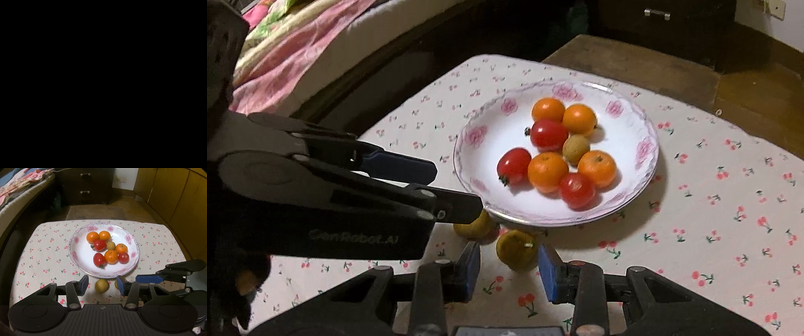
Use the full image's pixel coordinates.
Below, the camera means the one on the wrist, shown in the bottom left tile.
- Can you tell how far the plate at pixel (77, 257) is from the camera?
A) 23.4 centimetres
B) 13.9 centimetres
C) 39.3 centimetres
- A
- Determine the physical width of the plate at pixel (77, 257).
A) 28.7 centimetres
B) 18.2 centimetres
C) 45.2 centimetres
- B
